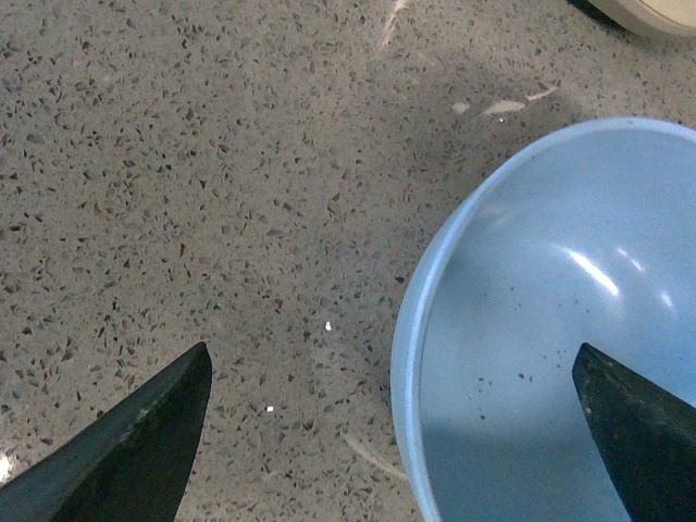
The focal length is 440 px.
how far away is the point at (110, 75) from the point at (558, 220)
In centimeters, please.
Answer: The actual distance between the point at (558, 220) and the point at (110, 75) is close to 15.0 centimeters.
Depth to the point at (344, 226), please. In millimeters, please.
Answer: From the lens, the point at (344, 226) is about 143 millimeters away.
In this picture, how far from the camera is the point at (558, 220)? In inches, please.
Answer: The point at (558, 220) has a depth from the camera of 5.7 inches.
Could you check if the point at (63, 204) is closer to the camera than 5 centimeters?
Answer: no
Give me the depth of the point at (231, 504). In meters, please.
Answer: Relative to the camera, the point at (231, 504) sits at a depth of 0.126 meters.
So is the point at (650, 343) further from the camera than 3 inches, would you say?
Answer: yes
